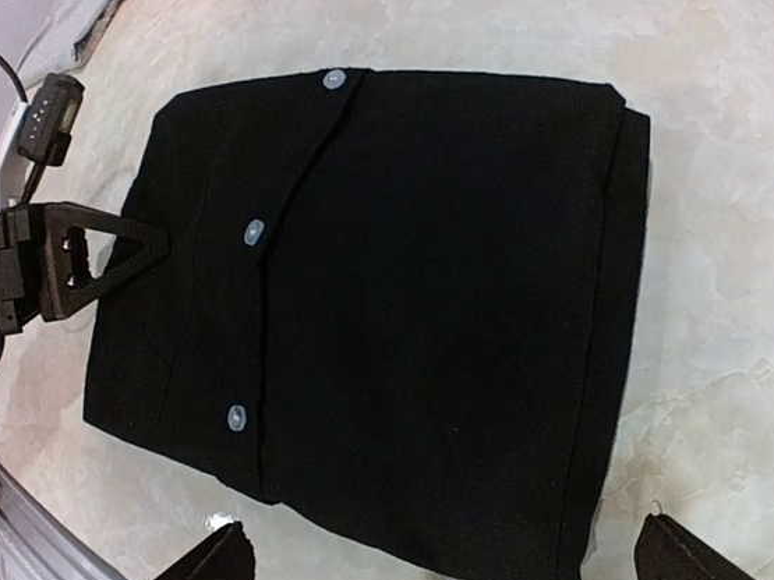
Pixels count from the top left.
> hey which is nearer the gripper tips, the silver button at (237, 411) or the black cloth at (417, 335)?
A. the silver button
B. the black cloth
B.
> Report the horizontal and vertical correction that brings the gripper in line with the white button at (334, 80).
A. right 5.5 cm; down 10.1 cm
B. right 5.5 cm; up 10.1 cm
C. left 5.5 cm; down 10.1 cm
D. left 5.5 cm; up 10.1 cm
D.
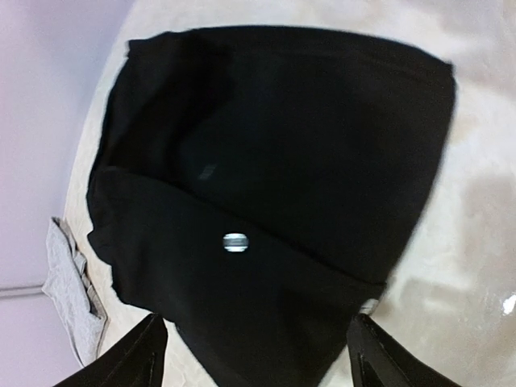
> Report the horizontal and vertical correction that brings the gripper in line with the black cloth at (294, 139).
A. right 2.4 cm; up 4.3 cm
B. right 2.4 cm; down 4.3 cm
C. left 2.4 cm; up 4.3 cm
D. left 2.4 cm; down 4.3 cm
A.
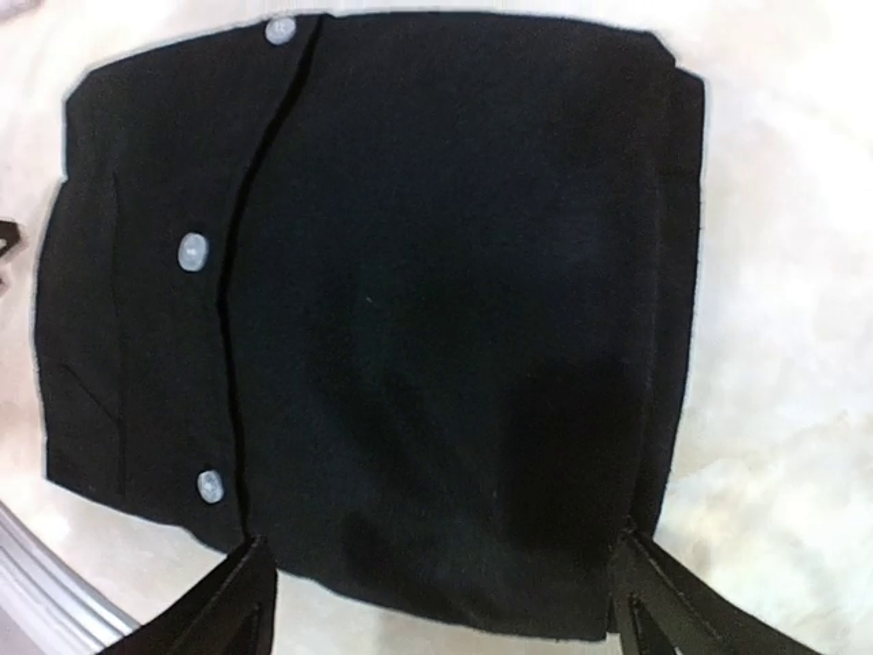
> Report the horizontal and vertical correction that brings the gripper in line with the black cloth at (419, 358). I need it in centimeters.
left 0.7 cm; up 1.9 cm
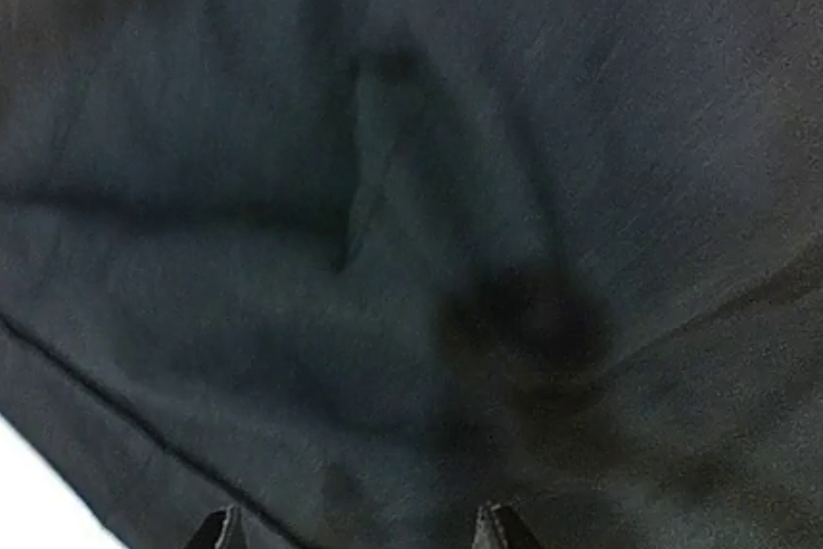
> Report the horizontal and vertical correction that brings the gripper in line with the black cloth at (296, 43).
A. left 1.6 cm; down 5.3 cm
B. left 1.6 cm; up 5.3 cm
B.
